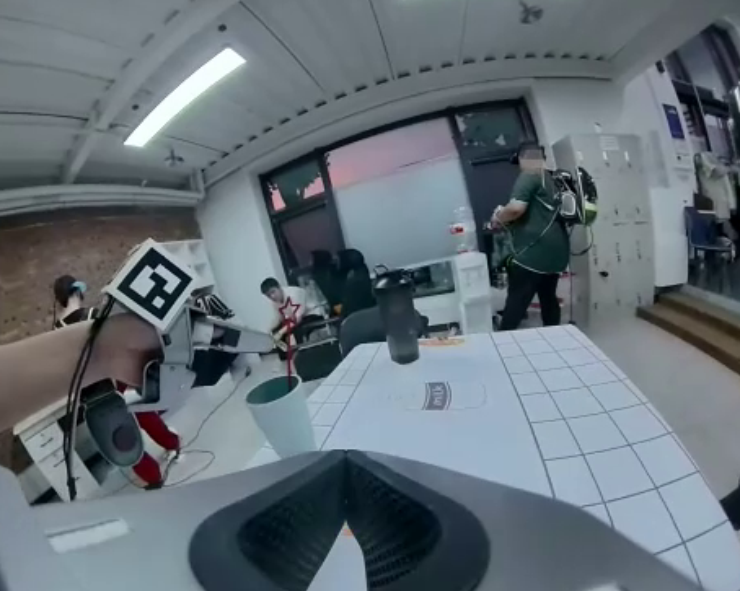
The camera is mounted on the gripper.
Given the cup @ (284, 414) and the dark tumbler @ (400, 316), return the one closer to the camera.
That would be the cup.
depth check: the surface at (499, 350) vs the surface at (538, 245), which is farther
The surface at (538, 245) is further.
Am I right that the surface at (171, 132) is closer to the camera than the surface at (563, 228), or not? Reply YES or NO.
NO
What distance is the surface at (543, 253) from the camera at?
The depth is 1.45 metres.
